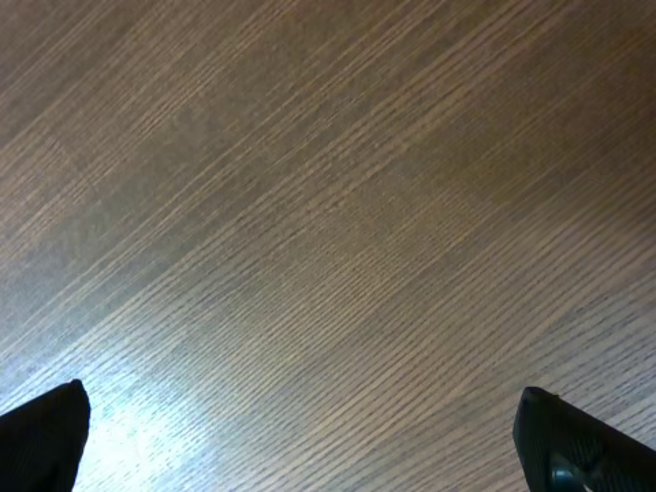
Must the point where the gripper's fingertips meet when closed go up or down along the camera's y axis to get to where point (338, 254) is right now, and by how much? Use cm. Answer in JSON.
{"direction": "up", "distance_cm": 3.0}

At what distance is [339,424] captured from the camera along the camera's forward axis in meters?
0.215

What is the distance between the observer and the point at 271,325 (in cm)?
22.0

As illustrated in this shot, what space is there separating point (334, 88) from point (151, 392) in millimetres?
184

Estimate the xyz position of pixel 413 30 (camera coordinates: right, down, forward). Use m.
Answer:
(0.040, -0.101, 0.209)

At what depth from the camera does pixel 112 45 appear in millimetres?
234

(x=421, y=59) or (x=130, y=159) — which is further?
(x=130, y=159)

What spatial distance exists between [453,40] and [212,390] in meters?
0.206

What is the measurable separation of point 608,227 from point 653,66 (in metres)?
0.070

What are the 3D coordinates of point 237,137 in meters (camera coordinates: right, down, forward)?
(-0.046, -0.055, 0.223)

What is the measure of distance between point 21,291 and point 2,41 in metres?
0.147

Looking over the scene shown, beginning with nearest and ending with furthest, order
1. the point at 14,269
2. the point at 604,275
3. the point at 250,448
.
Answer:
the point at 604,275 → the point at 250,448 → the point at 14,269

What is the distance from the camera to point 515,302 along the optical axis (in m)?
0.203

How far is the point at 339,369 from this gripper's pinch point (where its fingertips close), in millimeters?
124

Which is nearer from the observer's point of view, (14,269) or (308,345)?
(308,345)

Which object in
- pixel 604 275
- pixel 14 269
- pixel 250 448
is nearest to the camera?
pixel 604 275

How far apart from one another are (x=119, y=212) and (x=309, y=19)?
0.461ft

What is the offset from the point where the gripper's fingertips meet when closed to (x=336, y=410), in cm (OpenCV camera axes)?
(1.0, 4.5, 12.1)

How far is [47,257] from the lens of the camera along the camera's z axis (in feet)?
0.790

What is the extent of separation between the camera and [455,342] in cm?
20.7

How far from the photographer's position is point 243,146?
0.729 feet

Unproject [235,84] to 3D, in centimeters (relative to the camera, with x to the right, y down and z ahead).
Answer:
(-4.7, -8.2, 22.3)

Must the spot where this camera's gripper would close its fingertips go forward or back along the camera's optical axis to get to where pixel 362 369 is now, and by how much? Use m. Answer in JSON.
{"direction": "forward", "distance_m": 0.119}

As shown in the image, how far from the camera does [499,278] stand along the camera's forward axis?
0.669 feet

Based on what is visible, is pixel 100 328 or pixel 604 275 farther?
pixel 100 328

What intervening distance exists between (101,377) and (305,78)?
0.631ft

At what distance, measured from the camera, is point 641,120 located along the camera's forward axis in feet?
0.639
